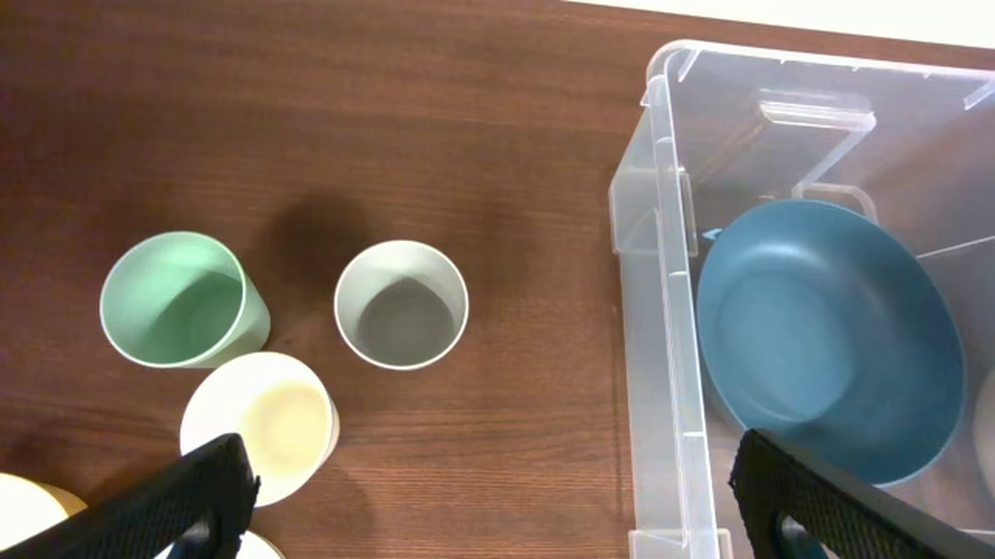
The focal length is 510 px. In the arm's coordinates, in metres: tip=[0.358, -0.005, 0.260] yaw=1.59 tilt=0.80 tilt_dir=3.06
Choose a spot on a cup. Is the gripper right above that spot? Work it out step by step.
Cup: at (184, 315)
Going straight down, the gripper lands at: (452, 457)
Gap right in the picture: about -0.189 m
Gap up in the picture: about 0.089 m
Picture right, in the arm's axes = (cos(yaw), sin(yaw)) = (cos(1.59), sin(1.59)) = (-0.019, 1.000)
Picture up, in the arm's axes = (-sin(yaw), cos(yaw)) = (-1.000, -0.019)
Move = gap right * picture right + gap up * picture up = -0.189 * (-0.019, 1.000) + 0.089 * (-1.000, -0.019) = (-0.085, -0.191) m
New position = tip + move = (0.358, -0.005) + (-0.085, -0.191) = (0.273, -0.196) m
Length of the move = sqrt((-0.085)^2 + (-0.191)^2) = 0.209 m
Lined up (within 0.02 m)? 0.209 >= 0.02, so no
